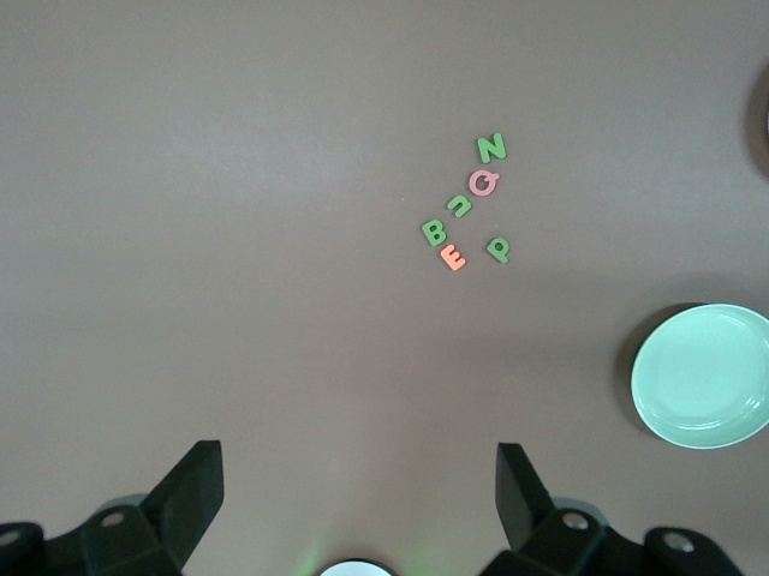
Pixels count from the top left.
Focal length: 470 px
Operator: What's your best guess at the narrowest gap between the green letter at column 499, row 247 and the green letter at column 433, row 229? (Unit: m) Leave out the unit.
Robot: 0.055
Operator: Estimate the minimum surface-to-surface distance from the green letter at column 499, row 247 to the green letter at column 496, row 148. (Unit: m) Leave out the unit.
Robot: 0.095
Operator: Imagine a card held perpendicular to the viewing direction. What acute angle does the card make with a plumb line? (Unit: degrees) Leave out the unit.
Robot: 79
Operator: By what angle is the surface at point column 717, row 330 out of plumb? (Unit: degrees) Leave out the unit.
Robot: 87
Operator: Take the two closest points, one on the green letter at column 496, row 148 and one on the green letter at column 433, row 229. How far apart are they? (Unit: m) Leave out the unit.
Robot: 0.092
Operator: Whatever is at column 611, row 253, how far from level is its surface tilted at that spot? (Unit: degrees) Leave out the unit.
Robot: 0
